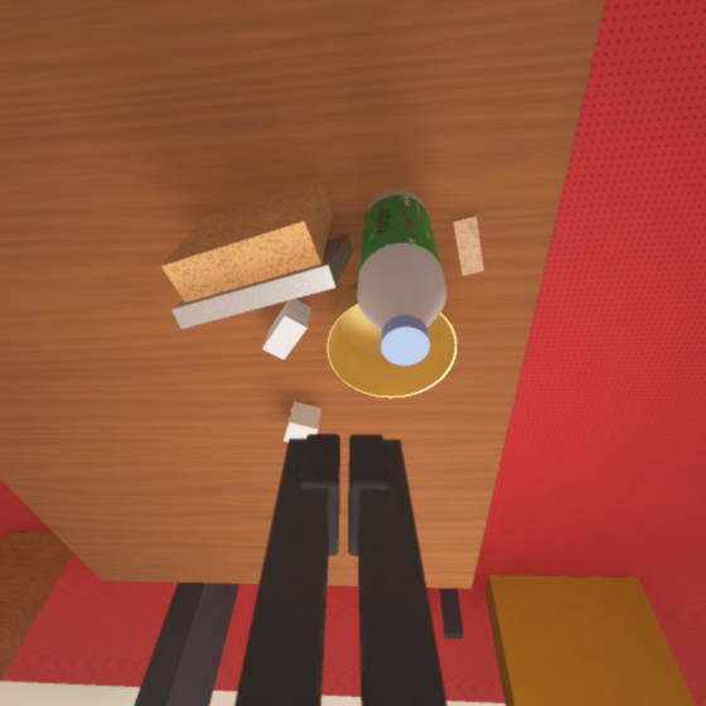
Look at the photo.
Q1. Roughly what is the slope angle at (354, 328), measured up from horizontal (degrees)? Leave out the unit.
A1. 0

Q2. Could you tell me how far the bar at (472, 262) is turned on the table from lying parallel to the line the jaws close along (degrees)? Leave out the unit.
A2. 71

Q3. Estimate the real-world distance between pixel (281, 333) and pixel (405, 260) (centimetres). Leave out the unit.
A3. 21

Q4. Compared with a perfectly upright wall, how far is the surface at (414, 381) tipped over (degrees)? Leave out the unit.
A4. 4

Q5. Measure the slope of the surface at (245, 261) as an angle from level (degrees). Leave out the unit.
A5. 0

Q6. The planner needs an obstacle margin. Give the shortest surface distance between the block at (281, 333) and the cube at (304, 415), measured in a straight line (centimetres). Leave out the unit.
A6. 11

